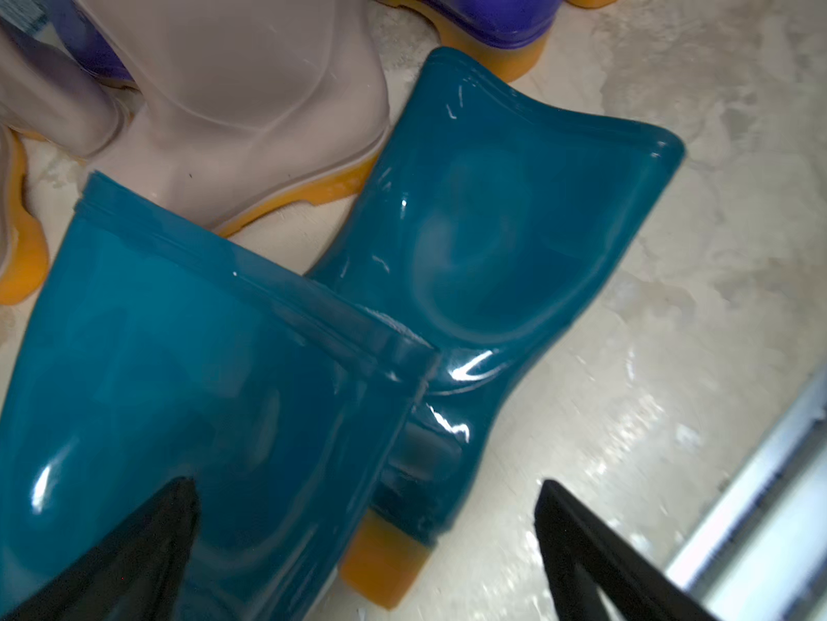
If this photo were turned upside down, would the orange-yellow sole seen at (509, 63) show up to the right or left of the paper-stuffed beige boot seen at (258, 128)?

Left

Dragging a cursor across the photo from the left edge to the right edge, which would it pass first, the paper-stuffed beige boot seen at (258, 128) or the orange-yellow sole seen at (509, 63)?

The paper-stuffed beige boot

